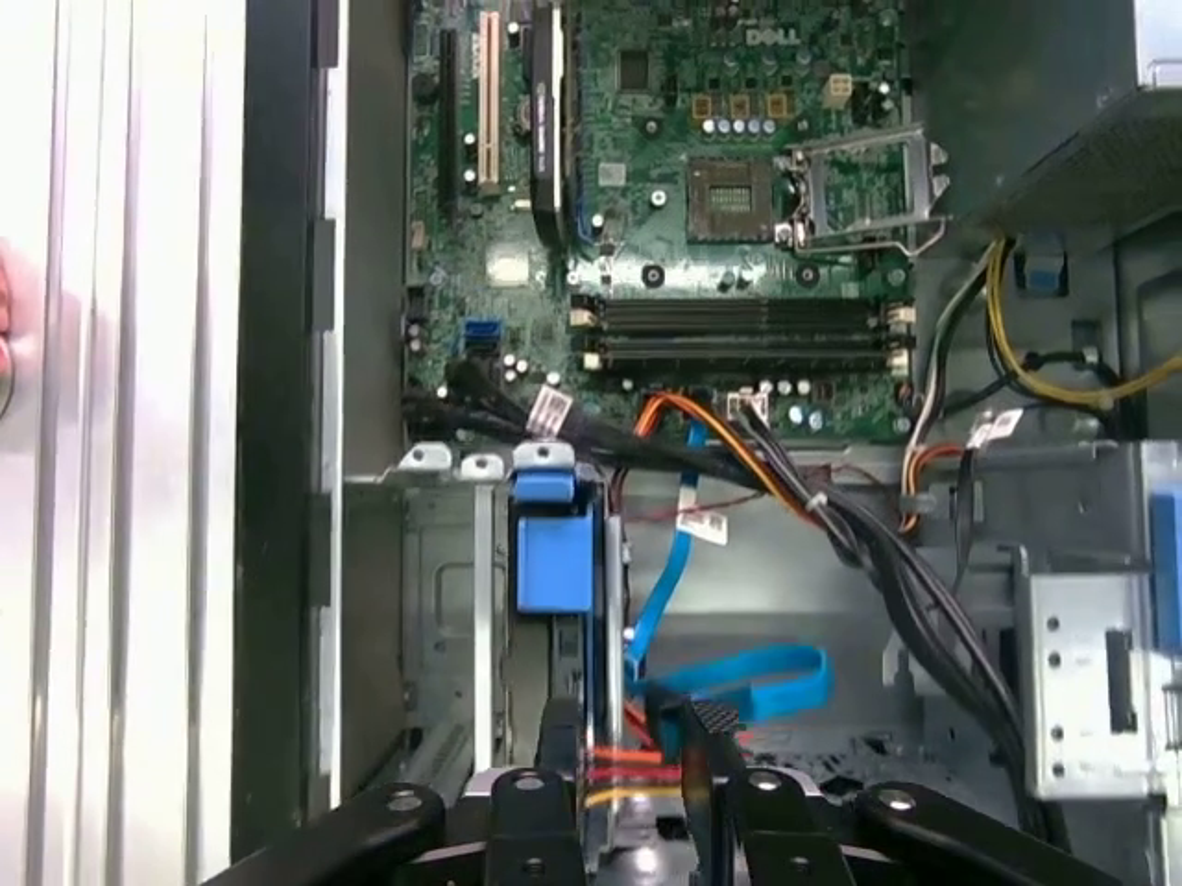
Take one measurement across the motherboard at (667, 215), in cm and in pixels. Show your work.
Actual span ≈ 23.5 cm
Endpoints: (410, 208), (909, 222)
Apparent span = √((909 - 410)² + (222 - 208)²) = 499 px
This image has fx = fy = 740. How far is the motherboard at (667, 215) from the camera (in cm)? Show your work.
Distance = focal length × actual span / apparent span = 740 × 23.5 / 499 = 34.8 cm
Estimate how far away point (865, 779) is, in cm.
31.6
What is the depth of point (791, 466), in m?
0.298
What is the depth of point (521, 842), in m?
0.094
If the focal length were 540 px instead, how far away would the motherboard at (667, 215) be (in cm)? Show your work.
Distance = focal length × actual span / apparent span = 540 × 23.5 / 499 = 25.4 cm
